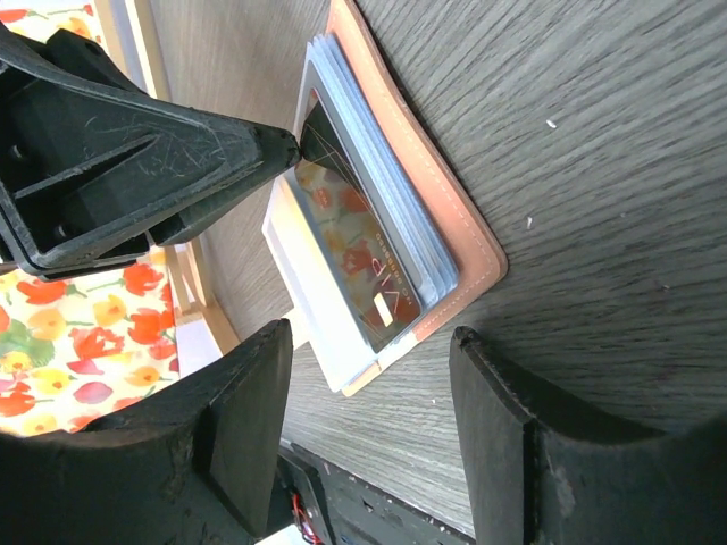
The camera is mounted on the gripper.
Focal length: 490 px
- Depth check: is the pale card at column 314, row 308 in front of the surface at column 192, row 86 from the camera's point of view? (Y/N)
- Y
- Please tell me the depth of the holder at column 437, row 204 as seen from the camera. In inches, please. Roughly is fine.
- about 5 inches
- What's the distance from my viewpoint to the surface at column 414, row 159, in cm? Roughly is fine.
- about 14 centimetres
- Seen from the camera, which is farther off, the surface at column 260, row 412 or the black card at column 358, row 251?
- the black card at column 358, row 251
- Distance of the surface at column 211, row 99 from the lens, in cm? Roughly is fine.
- about 34 centimetres
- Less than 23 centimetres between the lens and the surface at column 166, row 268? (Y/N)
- N
